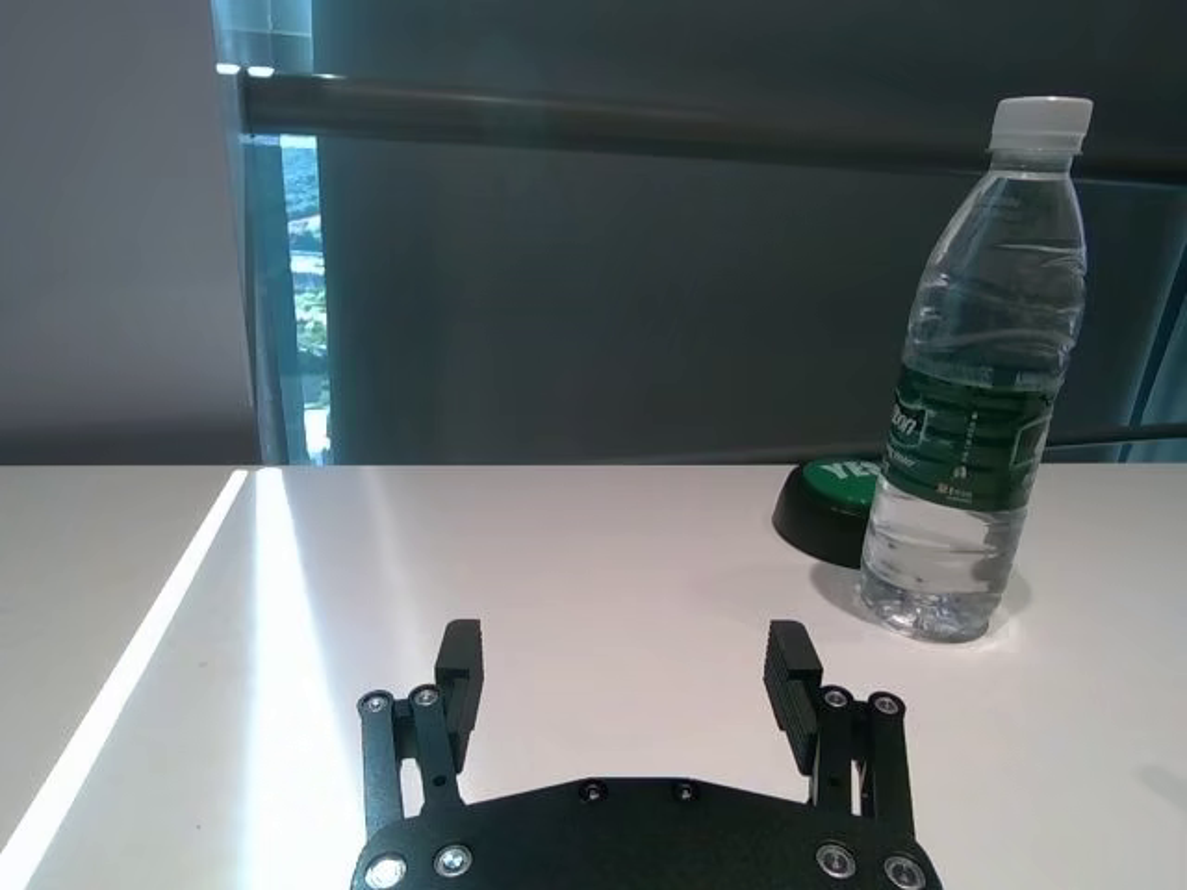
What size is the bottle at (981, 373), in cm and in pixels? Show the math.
True span ≈ 21.8 cm
Edges: (916, 636), (1051, 97)
Apparent span = √((1051 - 916)² + (636 - 97)²) = 556 px
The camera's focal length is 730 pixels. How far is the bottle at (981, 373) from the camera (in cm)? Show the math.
Depth = focal length · true span / apparent span = 730 · 21.8 / 556 = 28.6 cm
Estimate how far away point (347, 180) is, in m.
0.804
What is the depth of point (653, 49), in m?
0.831
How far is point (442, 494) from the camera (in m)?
0.431
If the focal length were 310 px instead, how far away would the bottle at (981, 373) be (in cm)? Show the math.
Depth = focal length · true span / apparent span = 310 · 21.8 / 556 = 12.2 cm
